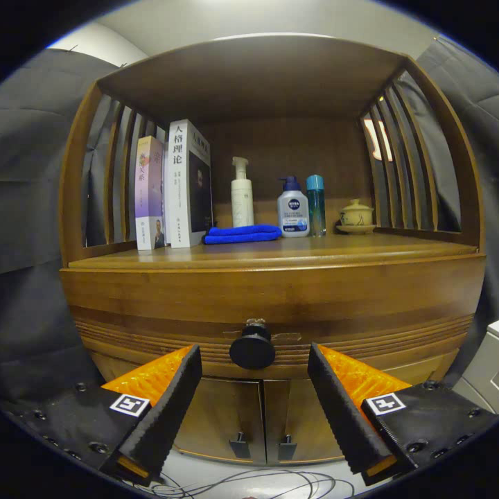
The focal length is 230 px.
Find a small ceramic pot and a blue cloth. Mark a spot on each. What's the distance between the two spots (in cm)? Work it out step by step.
Small ceramic pot: at (355, 215), depth ≈ 43.0 cm
Blue cloth: at (254, 233), depth ≈ 39.5 cm
Difference across the image ≈ 21.3 cm
Depth difference = 43.0 − 39.5 = 3.5 cm
Distance = √(difference across the image² + depth difference²) = √(21.3² + 3.5²) = 21.6 cm
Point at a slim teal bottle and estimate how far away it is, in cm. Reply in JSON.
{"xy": [316, 181], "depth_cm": 42.4}
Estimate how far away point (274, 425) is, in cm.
22.3
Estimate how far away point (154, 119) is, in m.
0.426
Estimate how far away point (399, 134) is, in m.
0.308
